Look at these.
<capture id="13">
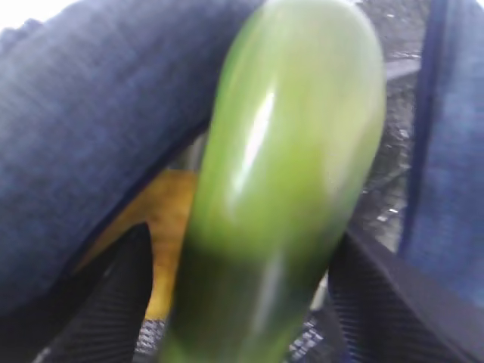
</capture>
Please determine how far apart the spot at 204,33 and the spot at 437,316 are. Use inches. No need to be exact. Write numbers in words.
three inches

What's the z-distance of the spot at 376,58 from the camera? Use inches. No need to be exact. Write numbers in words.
three inches

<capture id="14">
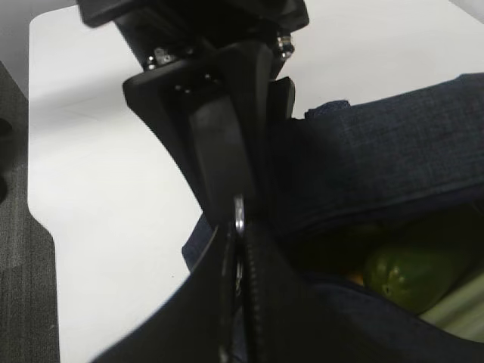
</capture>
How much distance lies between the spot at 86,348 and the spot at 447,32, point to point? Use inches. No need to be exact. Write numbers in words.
twenty-two inches

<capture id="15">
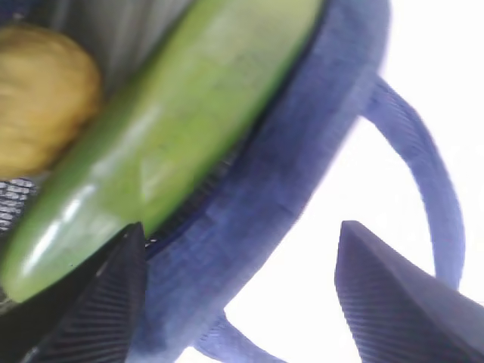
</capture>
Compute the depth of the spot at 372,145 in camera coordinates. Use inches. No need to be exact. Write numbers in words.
eight inches

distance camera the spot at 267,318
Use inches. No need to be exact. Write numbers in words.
nine inches

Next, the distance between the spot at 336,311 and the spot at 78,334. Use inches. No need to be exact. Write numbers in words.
seven inches

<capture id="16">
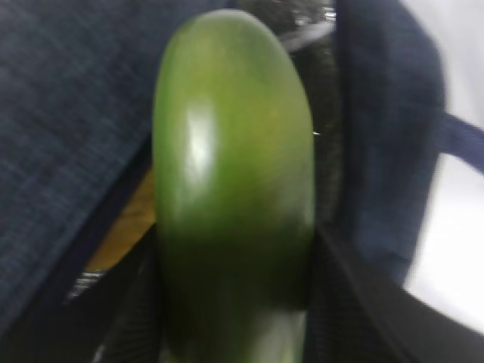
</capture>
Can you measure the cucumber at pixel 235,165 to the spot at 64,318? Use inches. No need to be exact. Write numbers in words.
two inches

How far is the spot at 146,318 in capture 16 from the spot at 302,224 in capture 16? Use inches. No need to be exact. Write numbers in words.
two inches

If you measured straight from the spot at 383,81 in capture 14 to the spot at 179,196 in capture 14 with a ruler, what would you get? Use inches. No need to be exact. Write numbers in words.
eleven inches

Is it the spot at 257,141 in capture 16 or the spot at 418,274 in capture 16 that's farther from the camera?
the spot at 418,274 in capture 16

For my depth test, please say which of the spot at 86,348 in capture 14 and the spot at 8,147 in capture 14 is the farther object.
the spot at 8,147 in capture 14

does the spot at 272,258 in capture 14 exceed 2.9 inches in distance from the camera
yes

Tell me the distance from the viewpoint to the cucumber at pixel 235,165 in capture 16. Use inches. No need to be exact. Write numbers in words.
three inches

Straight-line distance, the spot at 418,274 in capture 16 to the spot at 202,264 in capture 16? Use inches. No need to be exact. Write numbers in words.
seven inches

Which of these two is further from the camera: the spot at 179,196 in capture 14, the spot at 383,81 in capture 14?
the spot at 383,81 in capture 14

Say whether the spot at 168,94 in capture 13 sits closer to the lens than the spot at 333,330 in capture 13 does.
yes

